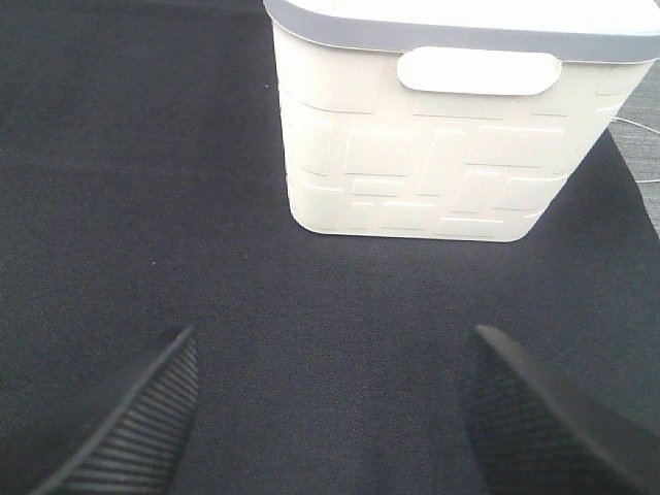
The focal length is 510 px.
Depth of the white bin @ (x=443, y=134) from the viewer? 33.5 centimeters
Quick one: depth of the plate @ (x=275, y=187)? I can't tell, because I don't see any plate.
